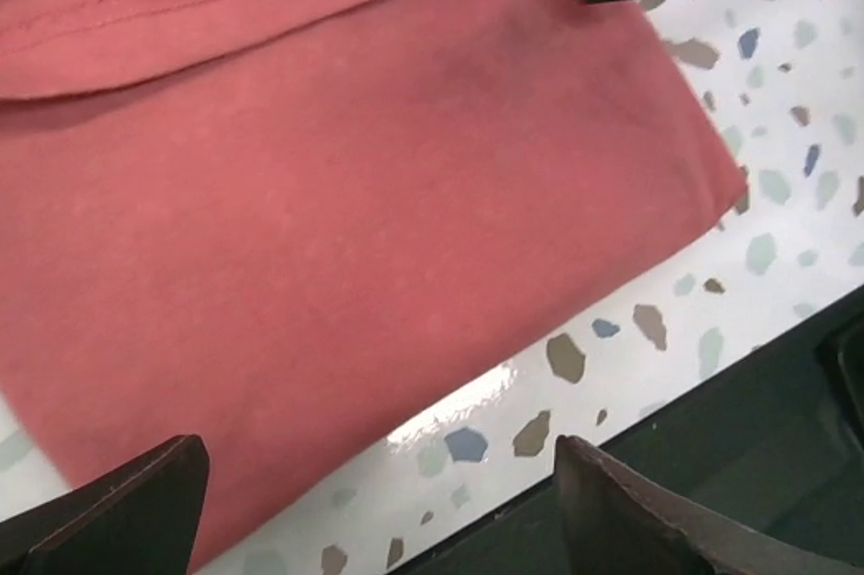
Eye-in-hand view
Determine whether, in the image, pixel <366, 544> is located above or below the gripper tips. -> below
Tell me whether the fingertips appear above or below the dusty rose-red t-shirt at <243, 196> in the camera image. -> below
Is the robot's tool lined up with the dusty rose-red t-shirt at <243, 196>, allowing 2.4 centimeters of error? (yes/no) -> no
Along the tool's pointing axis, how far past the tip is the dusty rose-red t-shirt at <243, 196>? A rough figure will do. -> 0.07 meters
